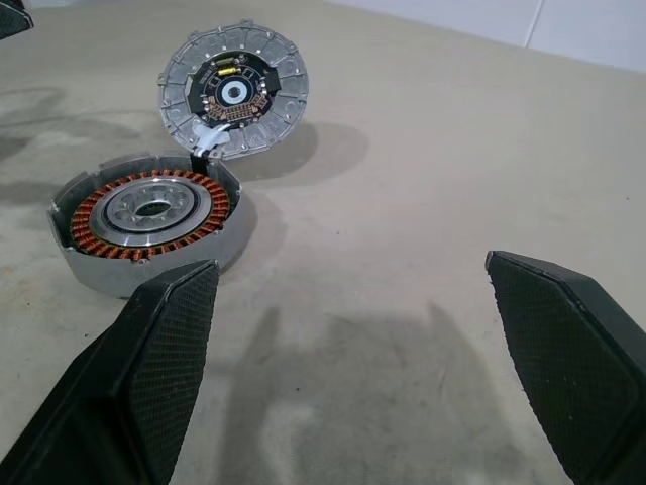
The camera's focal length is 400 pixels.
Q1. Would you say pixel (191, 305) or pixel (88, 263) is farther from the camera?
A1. Pixel (88, 263).

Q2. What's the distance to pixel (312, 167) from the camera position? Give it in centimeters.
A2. 25.1 cm.

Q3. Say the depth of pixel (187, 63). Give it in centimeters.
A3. 21.5 cm.

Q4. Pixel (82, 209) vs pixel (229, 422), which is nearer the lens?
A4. Pixel (229, 422).

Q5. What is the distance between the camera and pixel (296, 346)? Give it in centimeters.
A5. 15.7 cm.

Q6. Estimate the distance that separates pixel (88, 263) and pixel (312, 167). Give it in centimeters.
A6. 13.8 cm.

